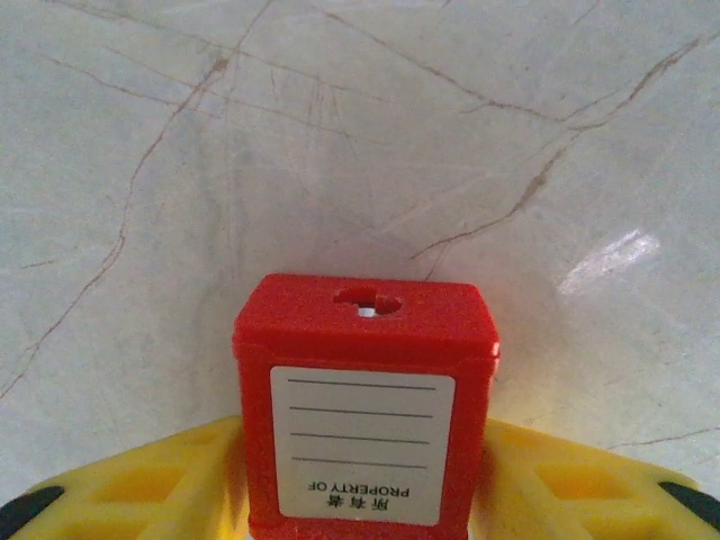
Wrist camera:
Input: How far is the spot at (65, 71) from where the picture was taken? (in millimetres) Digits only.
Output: 71
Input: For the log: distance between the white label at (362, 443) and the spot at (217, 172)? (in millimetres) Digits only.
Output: 50
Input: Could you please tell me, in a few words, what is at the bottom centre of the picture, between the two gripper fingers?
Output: A red box with a label
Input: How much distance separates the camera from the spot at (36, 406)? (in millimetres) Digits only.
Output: 97
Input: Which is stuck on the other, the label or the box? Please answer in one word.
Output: Label
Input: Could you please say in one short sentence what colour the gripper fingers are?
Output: The gripper fingers are mainly yellow.
